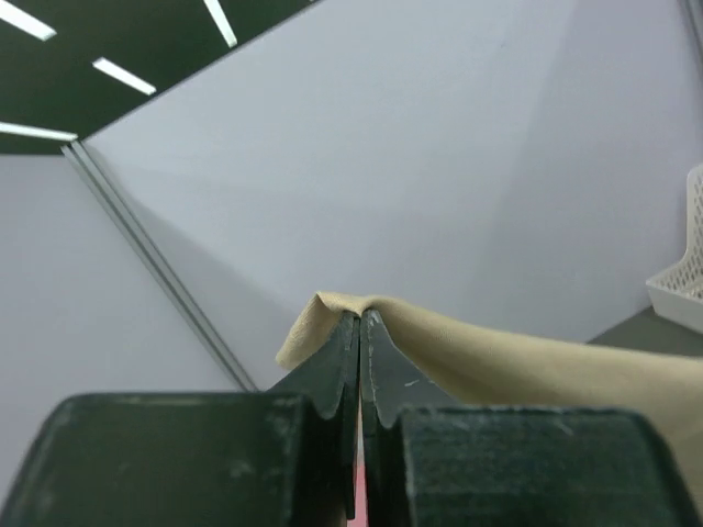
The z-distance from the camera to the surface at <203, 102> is 813 millimeters.
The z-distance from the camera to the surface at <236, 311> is 920 millimeters.
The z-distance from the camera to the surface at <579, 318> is 1021 millimeters.
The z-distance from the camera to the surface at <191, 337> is 880 millimeters.
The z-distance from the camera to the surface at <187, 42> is 2139 millimeters.
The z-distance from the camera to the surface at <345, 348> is 106 millimeters.
